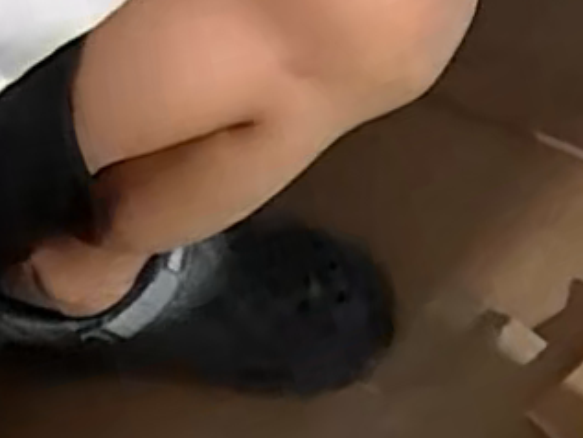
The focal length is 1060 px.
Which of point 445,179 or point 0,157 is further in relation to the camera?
point 445,179

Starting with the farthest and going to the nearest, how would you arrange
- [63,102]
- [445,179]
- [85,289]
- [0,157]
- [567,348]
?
[445,179] > [567,348] > [85,289] > [0,157] > [63,102]

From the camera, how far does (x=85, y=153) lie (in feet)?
1.387

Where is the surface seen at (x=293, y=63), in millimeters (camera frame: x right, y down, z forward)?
(1, -54, 368)

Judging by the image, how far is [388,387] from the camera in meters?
0.738

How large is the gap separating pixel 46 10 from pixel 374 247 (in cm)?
47.9

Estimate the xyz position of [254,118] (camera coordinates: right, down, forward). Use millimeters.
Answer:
(-13, -37, 391)

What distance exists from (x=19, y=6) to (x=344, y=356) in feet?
1.382

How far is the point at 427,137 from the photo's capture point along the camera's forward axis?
0.820m

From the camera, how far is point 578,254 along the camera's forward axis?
0.781 m

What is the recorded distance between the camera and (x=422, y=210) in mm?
790

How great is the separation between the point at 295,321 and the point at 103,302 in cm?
12.2

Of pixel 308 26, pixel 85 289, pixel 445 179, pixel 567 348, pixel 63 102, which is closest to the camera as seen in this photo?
pixel 308 26

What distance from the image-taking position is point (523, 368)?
2.375 feet

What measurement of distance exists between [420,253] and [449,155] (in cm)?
8.9

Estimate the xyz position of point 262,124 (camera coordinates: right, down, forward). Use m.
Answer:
(-0.011, -0.035, 0.393)

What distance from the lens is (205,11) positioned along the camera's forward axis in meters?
0.358

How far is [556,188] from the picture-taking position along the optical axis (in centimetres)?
81.0

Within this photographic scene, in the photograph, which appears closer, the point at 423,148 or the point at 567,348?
the point at 567,348

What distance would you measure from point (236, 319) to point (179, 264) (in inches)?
2.17

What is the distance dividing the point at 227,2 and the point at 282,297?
37.2cm

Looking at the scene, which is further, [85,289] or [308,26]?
[85,289]

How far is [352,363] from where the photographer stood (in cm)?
69.2
